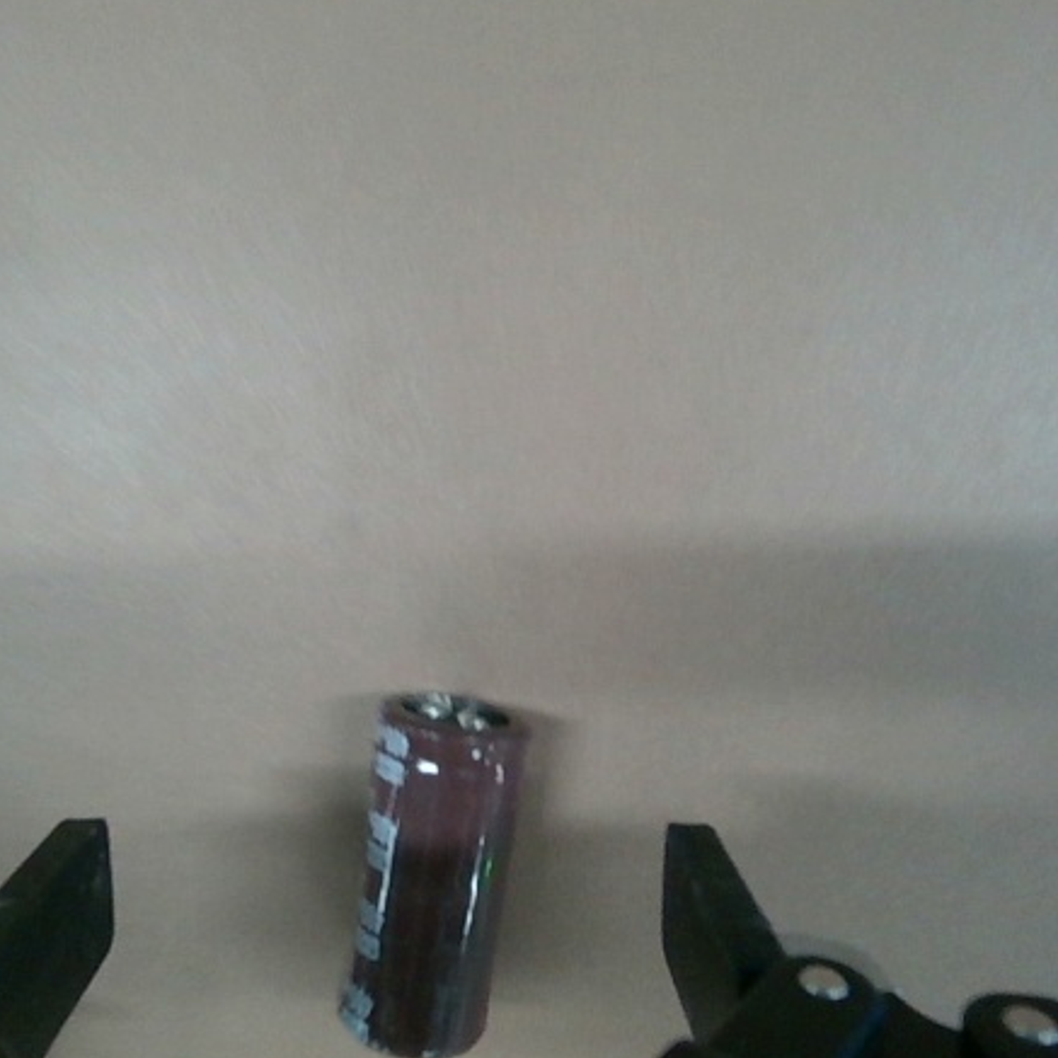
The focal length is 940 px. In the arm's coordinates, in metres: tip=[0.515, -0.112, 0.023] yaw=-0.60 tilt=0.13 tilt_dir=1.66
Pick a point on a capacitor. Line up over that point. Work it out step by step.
Capacitor: at (439, 880)
Spot straight below the gripper: (392, 859)
Gap right in the picture ≈ 0.008 m
Gap up in the picture ≈ -0.004 m
Picture right, in the arm's axes = (cos(yaw), sin(yaw)) = (cos(-0.60), sin(-0.60)) = (0.825, -0.565)
Picture up, in the arm's axes = (-sin(yaw), cos(yaw)) = (0.565, 0.825)
Move = gap right · picture right + gap up · picture up = 0.008 · (0.825, -0.565) + (-0.004) · (0.565, 0.825) = (0.004, -0.008) m
New position = tip + move = (0.515, -0.112) + (0.004, -0.008) = (0.519, -0.120) m
Distance to move = √(0.004² + (-0.008)²) = 0.009 m
Lined up before the move (within 0.02 m)? 0.009 < 0.02, so yes
